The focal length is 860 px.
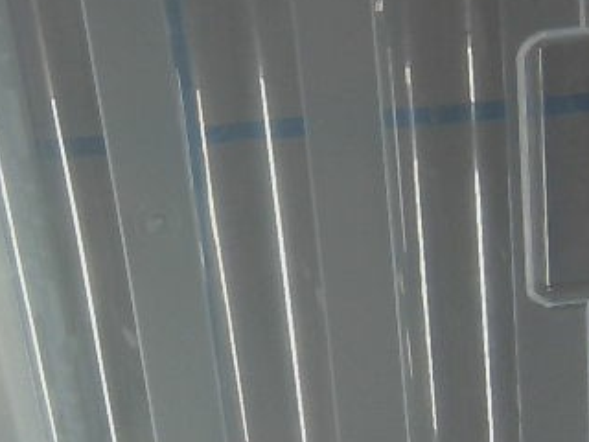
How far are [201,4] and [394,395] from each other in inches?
9.38

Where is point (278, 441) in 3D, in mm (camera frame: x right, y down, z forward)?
(-9, 126, 487)

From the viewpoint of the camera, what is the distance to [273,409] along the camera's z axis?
48.2 cm

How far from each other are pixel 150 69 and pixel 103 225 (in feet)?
0.280

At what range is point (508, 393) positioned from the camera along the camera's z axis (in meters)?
0.490

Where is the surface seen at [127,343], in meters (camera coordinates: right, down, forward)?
(-0.092, 0.067, 0.465)

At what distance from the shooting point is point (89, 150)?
44.0 centimetres

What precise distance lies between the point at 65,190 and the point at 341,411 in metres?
0.197

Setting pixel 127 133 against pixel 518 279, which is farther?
pixel 518 279

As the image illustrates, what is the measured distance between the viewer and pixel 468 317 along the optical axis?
0.480 m

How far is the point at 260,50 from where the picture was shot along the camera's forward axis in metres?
0.437

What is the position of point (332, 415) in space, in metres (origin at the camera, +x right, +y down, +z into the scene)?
(0.021, 0.111, 0.486)

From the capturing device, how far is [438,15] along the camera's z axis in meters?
0.441

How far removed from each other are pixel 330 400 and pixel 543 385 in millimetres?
122

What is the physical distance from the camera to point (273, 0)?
1.419 ft

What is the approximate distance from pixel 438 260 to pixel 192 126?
15.2 cm

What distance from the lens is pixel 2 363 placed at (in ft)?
1.404

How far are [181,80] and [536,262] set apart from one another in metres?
0.216

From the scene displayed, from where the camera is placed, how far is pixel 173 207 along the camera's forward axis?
0.451 meters
